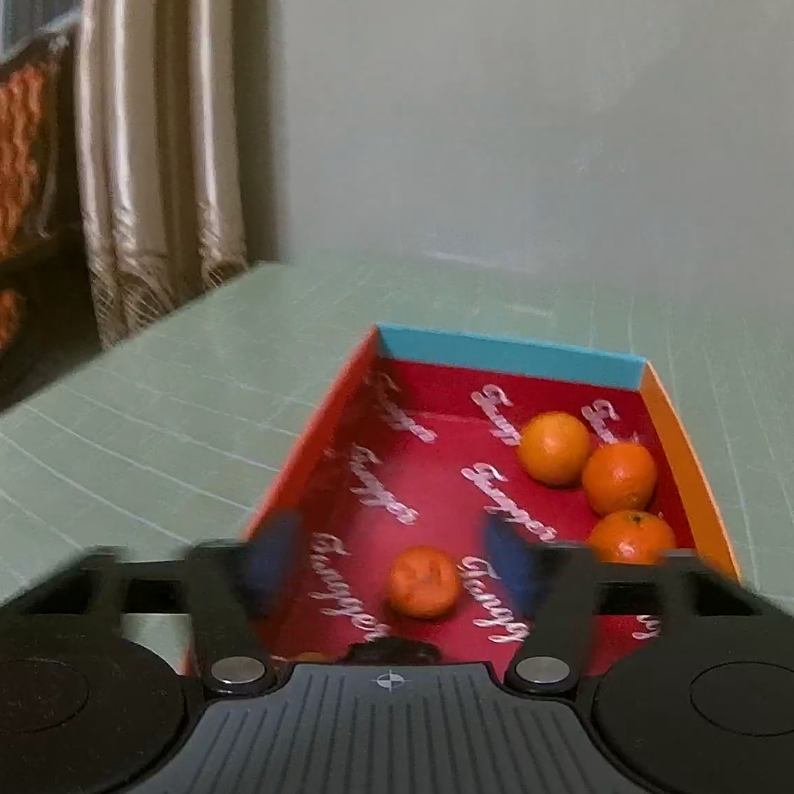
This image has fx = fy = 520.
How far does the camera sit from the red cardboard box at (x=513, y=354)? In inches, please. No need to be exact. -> 11 in.
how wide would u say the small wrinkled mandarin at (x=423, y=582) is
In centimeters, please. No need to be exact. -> Something like 3 cm.
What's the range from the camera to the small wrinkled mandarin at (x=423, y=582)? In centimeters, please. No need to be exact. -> Maybe 19 cm.
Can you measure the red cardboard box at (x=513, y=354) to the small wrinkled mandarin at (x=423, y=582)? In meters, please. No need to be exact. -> 0.15 m
